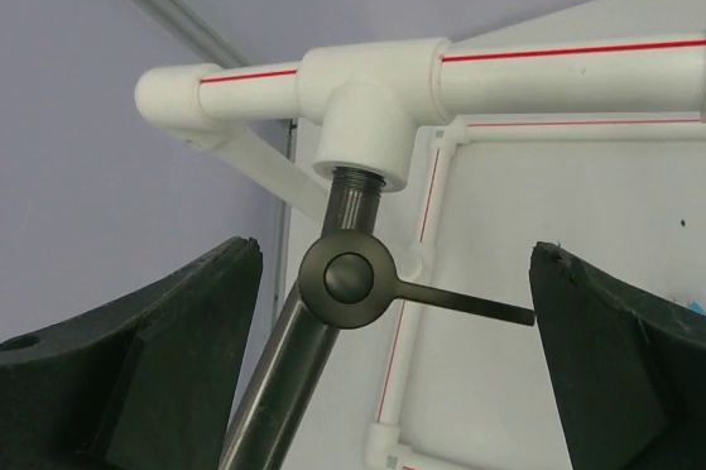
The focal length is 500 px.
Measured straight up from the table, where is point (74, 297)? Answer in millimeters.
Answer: 235
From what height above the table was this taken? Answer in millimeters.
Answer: 526
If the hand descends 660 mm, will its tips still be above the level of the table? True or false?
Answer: false
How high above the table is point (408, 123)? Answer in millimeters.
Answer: 384
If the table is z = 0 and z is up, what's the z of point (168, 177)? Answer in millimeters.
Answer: 165
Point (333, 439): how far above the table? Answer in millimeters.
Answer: 0
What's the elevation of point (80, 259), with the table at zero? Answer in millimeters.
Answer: 239
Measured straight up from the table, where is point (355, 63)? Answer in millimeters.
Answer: 394
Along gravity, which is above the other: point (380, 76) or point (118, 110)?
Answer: point (380, 76)
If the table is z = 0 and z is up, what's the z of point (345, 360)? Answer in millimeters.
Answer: 0
